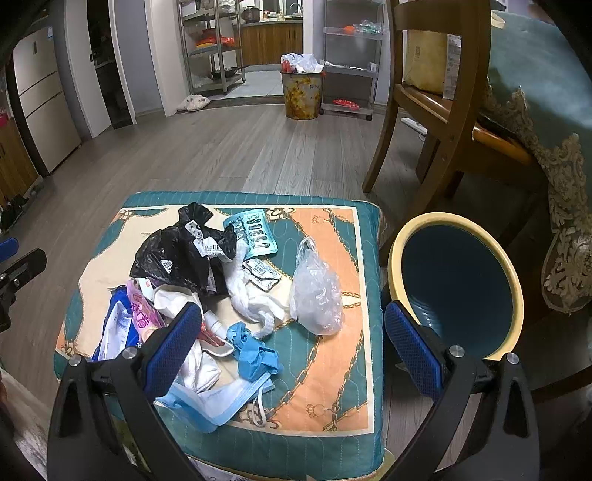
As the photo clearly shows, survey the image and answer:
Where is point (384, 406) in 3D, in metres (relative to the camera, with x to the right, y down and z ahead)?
(0.190, 0.343, 0.356)

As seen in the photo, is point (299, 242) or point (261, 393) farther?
point (299, 242)

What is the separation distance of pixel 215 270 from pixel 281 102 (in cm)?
155.1

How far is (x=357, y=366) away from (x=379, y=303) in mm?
86

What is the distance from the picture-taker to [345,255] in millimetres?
315

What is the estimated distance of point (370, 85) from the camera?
112.4 cm

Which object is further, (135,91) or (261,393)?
(135,91)

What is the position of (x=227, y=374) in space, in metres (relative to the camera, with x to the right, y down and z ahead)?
(-0.075, 0.149, 0.219)

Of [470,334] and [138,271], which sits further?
[470,334]

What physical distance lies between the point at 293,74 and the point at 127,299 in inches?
47.96

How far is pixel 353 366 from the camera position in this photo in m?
0.222

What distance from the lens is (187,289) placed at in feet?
0.677

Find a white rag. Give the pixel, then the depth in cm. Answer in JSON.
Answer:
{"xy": [251, 296], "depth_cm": 25.4}

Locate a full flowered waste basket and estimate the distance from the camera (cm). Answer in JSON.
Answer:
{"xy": [302, 96], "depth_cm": 105.6}

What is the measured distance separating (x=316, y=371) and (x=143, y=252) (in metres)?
0.231

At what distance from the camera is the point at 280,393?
0.206 m

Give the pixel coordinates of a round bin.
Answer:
(514, 281)

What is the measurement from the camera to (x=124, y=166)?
98.1cm

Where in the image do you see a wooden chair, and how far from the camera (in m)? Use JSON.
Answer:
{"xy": [440, 92], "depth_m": 0.347}

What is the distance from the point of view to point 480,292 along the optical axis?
0.320 metres

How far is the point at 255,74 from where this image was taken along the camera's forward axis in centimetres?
233.0

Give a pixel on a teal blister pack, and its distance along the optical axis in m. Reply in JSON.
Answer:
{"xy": [251, 232], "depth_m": 0.333}
